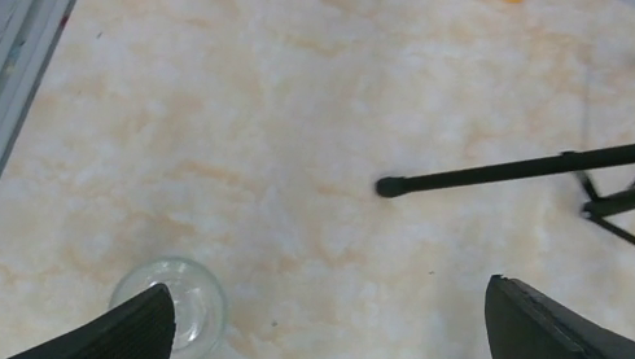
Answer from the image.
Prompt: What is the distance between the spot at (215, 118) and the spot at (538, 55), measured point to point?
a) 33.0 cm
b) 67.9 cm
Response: a

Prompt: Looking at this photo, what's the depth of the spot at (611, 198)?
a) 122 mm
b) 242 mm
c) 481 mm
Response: c

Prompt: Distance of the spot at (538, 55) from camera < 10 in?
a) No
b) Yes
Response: a

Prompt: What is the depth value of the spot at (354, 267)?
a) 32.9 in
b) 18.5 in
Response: b

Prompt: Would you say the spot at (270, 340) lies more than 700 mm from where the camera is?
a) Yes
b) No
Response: b

